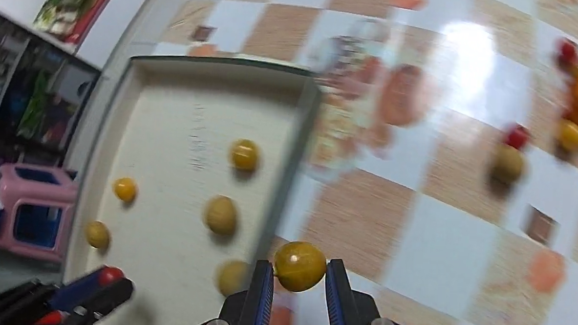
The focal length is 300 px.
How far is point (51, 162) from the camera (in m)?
1.138
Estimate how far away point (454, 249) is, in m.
0.175
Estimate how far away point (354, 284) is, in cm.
19.2
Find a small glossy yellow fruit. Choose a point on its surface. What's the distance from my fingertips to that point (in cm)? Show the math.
Where the fingertips would meet: pixel (300, 277), depth ≈ 12.9 cm
Small glossy yellow fruit: pixel (300, 265), depth ≈ 11.6 cm
Ahead = object depth - fingertip depth = 11.6 - 12.9 = -1.3 cm
Right of the fingertips ≈ 0.0 cm
Down from the fingertips ≈ -0.9 cm
Distance = sqrt(ahead^2 + right^2 + down^2) = sqrt((-1.3)^2 + 0.0^2 + (-0.9)^2) = 1.6 cm
